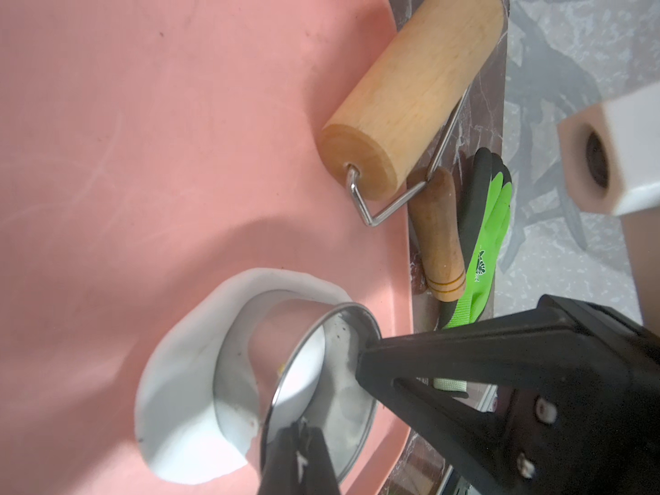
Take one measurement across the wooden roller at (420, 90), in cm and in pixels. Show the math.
True size ≈ 3.7 cm
Edges: (376, 61), (450, 111)
Size in pixels = √((450 − 376)² + (111 − 61)²) = 89 px
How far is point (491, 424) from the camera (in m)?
0.127
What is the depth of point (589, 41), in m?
0.363
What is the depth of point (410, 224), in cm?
22.7
